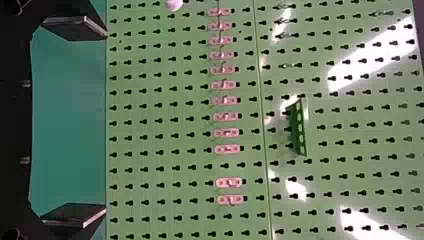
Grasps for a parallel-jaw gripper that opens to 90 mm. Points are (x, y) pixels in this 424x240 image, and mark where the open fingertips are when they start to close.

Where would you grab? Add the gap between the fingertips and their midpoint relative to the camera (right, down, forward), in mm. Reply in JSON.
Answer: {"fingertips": [[291, 126], [314, 126]], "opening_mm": 66, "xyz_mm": [255, 13, 610]}

